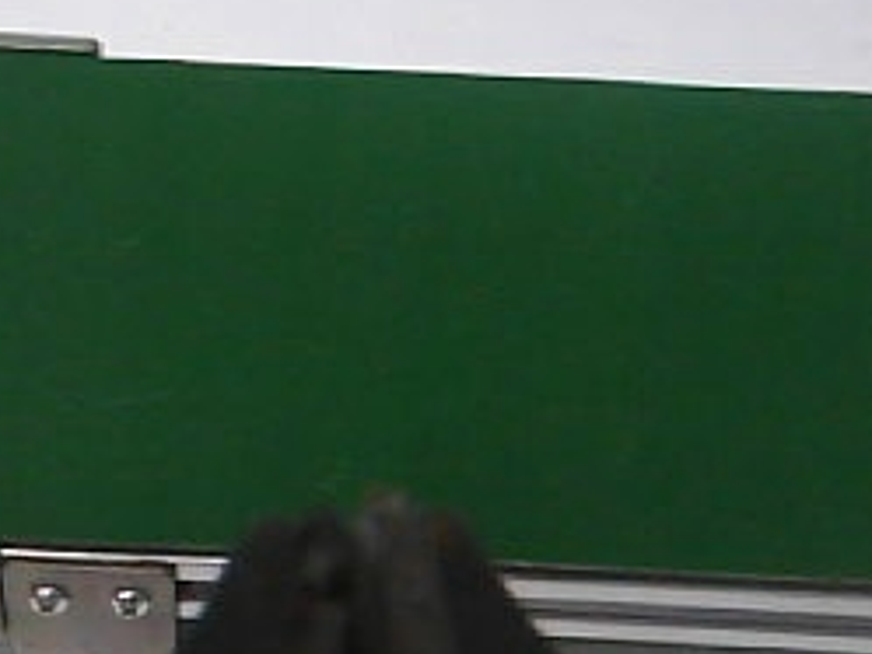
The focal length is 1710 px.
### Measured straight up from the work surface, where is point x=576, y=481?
7.0 cm

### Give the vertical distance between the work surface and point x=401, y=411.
7.0 cm

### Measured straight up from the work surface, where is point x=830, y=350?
7.0 cm

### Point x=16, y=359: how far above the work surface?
6.9 cm

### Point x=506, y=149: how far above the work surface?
6.9 cm

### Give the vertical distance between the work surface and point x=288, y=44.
0.0 cm

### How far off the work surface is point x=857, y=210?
7.0 cm

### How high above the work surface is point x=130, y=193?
6.8 cm

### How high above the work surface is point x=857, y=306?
7.0 cm

